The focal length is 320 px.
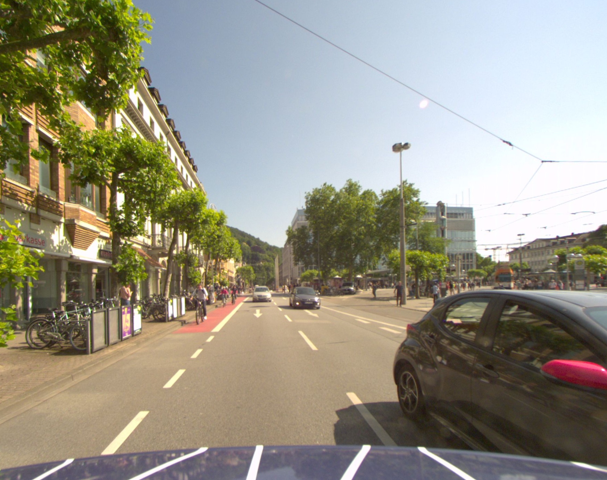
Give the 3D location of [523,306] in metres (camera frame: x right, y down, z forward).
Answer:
(17.60, 5.60, 27.92)

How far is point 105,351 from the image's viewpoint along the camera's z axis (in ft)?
22.1

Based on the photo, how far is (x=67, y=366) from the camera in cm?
566

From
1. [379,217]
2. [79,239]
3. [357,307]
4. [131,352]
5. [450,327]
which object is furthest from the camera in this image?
[379,217]

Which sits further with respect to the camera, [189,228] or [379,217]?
[379,217]

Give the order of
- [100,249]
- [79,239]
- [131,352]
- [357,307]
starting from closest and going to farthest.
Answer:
1. [131,352]
2. [79,239]
3. [100,249]
4. [357,307]

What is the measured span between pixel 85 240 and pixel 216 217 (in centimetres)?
659

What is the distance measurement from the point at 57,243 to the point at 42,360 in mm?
7709

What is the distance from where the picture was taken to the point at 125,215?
10969mm

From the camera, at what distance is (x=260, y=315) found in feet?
59.2

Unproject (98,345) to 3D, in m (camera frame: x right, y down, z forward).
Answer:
(-4.75, 2.38, 6.47)

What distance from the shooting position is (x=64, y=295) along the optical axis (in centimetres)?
1190

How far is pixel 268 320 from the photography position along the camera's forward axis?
14.4 metres

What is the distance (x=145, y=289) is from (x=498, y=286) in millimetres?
50942

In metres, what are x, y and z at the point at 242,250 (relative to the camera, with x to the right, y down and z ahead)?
(-8.79, 1.50, 44.00)

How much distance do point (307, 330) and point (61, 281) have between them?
10.4 metres

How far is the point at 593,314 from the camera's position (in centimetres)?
2136

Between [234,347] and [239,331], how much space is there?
2930 mm

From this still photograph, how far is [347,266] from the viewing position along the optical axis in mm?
54685

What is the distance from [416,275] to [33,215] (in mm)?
33017

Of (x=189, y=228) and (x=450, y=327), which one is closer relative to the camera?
(x=450, y=327)

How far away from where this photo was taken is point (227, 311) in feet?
65.4

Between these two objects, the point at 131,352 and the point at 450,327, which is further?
the point at 131,352
